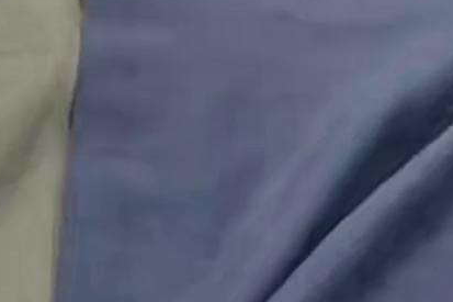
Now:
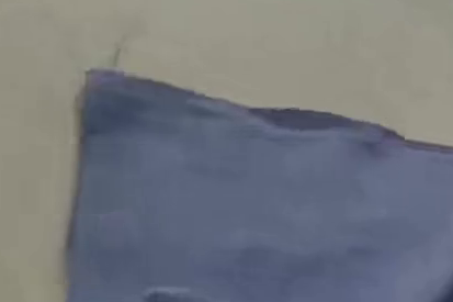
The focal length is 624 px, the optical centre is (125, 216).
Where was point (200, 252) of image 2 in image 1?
[215, 12]
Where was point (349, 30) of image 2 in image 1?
out of view
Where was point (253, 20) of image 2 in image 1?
out of view
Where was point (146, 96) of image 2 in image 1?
out of view
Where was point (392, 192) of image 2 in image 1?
out of view
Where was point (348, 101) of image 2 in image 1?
out of view
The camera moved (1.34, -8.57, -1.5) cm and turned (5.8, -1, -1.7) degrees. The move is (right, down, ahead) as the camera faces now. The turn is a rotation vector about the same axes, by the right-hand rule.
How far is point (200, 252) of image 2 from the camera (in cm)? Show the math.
Match in image 1: (215, 12)
Lens distortion: too large to triangulate
Estimated depth: about 31.3 cm
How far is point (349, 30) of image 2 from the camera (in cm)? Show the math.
Match in image 1: out of view, so can't triangulate
Estimated depth: about 62.7 cm
